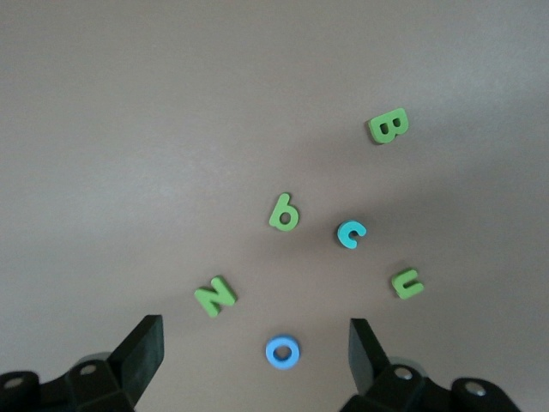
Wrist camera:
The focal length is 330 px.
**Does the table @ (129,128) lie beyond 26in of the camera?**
No.

